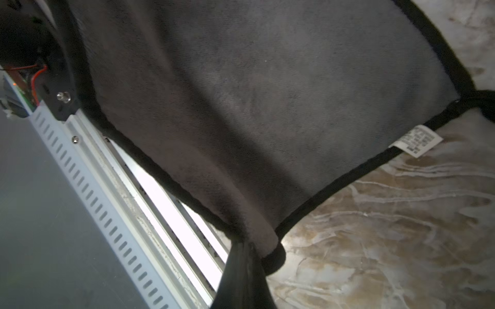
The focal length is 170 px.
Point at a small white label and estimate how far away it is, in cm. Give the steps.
Location: (417, 140)
Edges: (408, 132), (423, 153)
Span in pixels = sqrt((423 - 408)^2 + (153 - 132)^2) = 26 px
Actual span: about 2.0 cm
Depth = focal length * actual span / span in pixels = 170 * 2.0 / 26 = 13.1 cm
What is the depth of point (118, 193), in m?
0.219
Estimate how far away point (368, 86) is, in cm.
14.3
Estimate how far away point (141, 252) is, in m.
0.214
